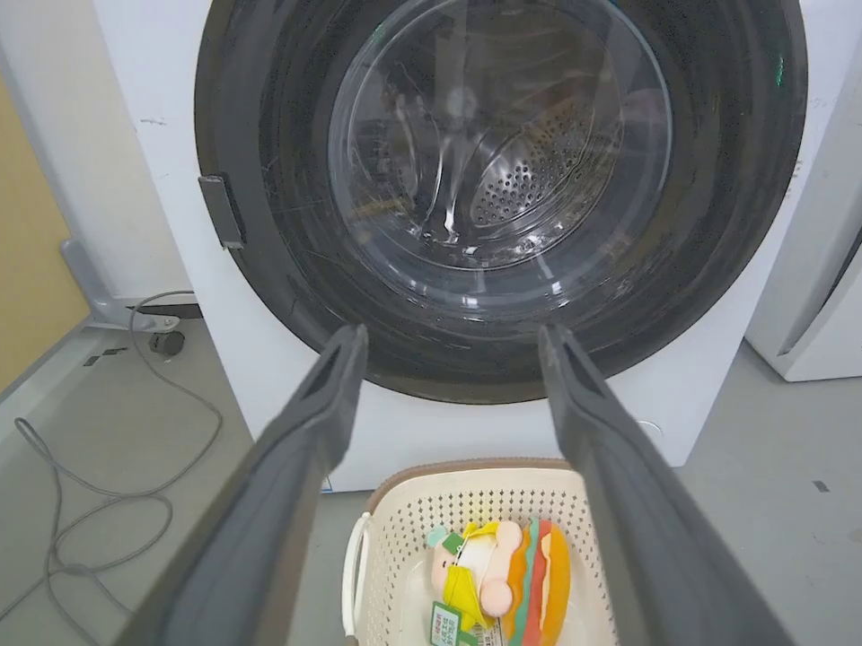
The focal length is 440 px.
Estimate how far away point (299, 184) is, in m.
0.384
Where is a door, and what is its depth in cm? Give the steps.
Position in the image: (735, 206)
Opposite edges: (230, 202), (779, 202)
Size in the image = 779 - 230 = 549 px
Physical size ~ 46.9 cm
Depth = focal length * physical size / size in the image = 440 * 46.9 / 549 = 37.6 cm
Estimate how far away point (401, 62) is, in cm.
36.3
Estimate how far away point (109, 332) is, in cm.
102.3
